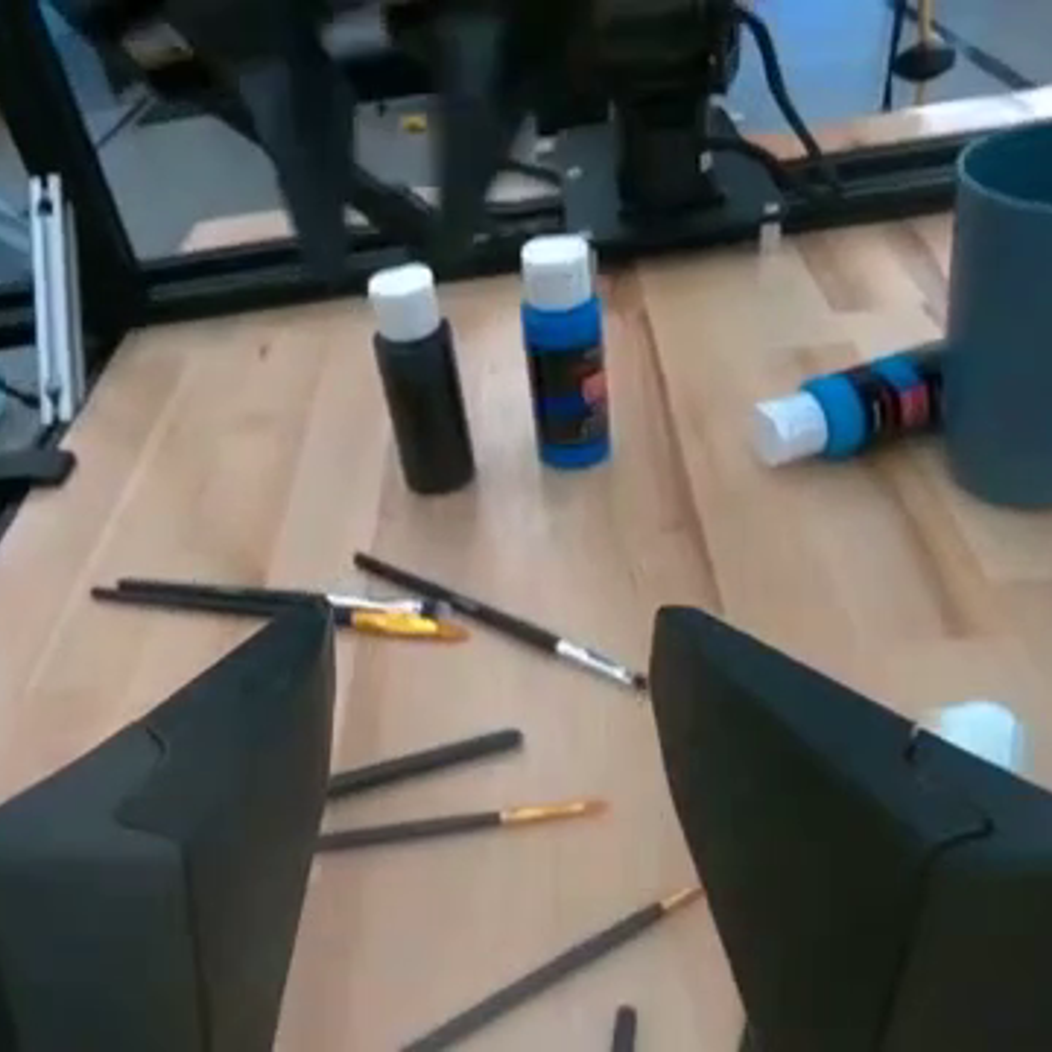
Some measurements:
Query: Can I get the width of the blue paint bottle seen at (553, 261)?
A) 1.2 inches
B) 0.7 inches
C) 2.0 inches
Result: A) 1.2 inches
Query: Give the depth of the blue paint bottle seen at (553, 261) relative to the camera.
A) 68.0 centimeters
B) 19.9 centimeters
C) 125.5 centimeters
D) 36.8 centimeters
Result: D) 36.8 centimeters
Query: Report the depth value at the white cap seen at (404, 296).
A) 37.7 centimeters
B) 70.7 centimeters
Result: A) 37.7 centimeters
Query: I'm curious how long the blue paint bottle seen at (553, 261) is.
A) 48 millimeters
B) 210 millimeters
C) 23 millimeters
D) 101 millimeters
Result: D) 101 millimeters
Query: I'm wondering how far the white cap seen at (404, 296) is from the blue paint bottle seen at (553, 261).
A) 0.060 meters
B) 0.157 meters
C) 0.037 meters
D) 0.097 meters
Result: A) 0.060 meters
